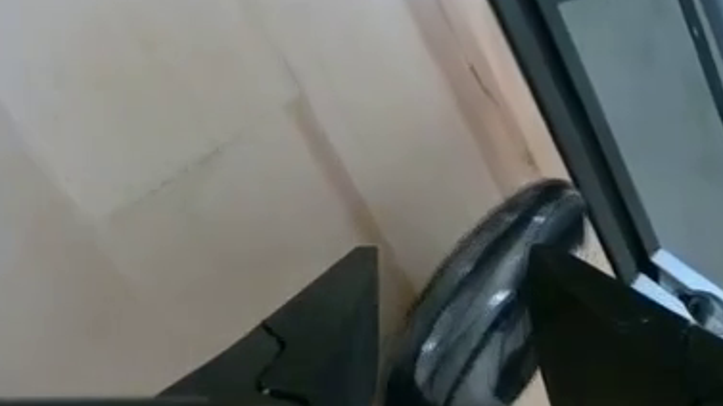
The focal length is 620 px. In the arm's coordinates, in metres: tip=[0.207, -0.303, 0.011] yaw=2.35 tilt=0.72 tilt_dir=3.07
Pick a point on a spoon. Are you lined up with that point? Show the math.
Spoon: at (484, 316)
Spot straight below the gripper: (431, 270)
Error right in the picture ≈ 0.009 m
Error up in the picture ≈ -0.009 m
Picture right, in the arm's axes = (cos(yaw), sin(yaw)) = (cos(2.35), sin(2.35)) = (-0.703, 0.711)
Picture up, in the arm's axes = (-sin(yaw), cos(yaw)) = (-0.711, -0.703)
Move = error right · picture right + error up · picture up = 0.009 · (-0.703, 0.711) + (-0.009) · (-0.711, -0.703) = (0.000, 0.013) m
Target = tip + move = (0.207, -0.303) + (0.000, 0.013) = (0.207, -0.290) m
Length of the move = √(0.000² + 0.013²) = 0.013 m
Lined up (within 0.02 m)? 0.013 < 0.02, so yes
